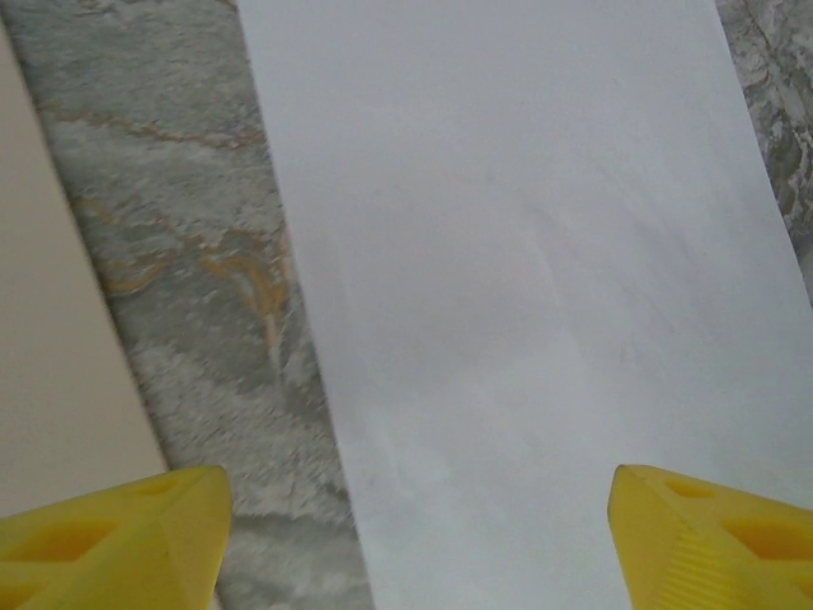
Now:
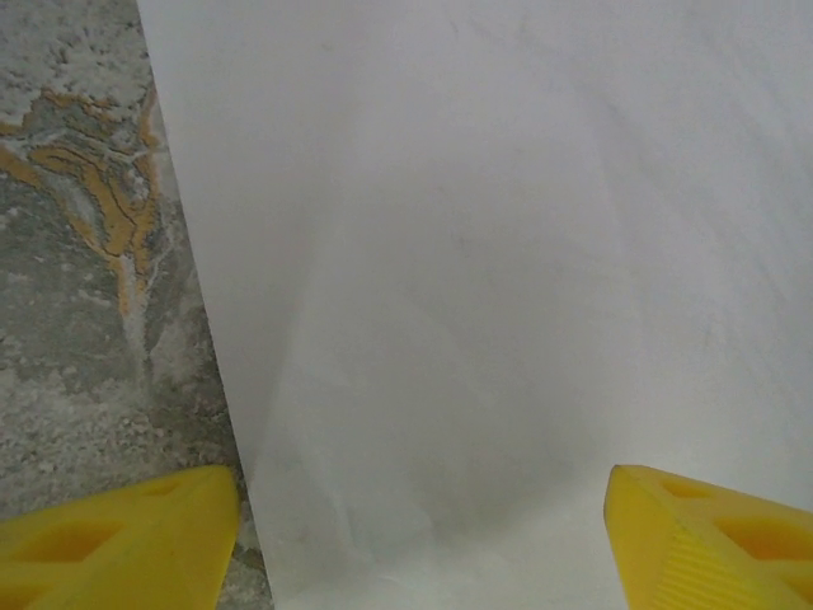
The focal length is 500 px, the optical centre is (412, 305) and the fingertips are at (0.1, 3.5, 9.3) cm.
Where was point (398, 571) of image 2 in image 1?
[431, 505]
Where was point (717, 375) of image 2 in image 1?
[633, 380]
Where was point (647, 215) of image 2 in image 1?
[574, 279]
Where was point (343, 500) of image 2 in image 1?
[395, 459]
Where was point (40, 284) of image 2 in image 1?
[225, 331]
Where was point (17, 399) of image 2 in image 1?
[213, 396]
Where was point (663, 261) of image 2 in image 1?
[588, 307]
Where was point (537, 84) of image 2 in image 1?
[498, 206]
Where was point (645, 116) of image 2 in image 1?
[567, 219]
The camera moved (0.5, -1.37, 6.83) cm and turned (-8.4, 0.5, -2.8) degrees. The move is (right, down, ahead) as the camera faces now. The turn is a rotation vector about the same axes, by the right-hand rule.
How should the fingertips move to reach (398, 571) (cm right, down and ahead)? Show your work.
In image 1: (431, 505)
Lens distortion: small
With the camera's turn undone = (431, 505) rotated by (8.4, -0.5, 2.8) degrees = (418, 425)
Parallax in y = 425 - 571 = -146 px
Pixels from centre = 425 - 305 = 120 px
Depth = (focal length × move down - pixels from centre × move ahead) / parallax = (500 × (-1.37) - 120 × 6.83) / (-146) = (-685 - 819.6) / (-146) = -1504.6 / (-146) = 10.3 cm
Right of the camera = (x - centre x) × depth / focal length = (398 - 412) × 10.3 / 500 = -0.3 cm
Down from the camera = (y - centre y) × depth / focal length = (571 - 305) × 10.3 / 500 = 5.5 cm
Offset = (right, down, depth) - fingertips = (-0.3, 5.5, 10.3) - (0.1, 3.5, 9.3) = (-0.4, 2.0, 1.0) cm
Between the fingers? no
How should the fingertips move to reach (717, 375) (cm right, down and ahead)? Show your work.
In image 1: (633, 380)
Lens distortion: small
With the camera's turn undone = (633, 380) rotated by (8.4, -0.5, 2.8) degrees = (623, 316)
Parallax in x = 623 - 717 = -94 px
Pixels from centre = 623 - 412 = 211 px
Depth = (focal length × move right - pixels from centre × move ahead) / parallax = (500 × 0.5 - 211 × 6.83) / (-94) = (250 - 1441.13) / (-94) = -1191.13 / (-94) = 12.7 cm
Right of the camera = (x - centre x) × depth / focal length = (717 - 412) × 12.7 / 500 = 7.7 cm
Down from the camera = (y - centre y) × depth / focal length = (375 - 305) × 12.7 / 500 = 1.8 cm
Offset = (right, down, depth) - fingertips = (7.7, 1.8, 12.7) - (0.1, 3.5, 9.3) = (7.6, -1.7, 3.4) cm
Between the fingers? no
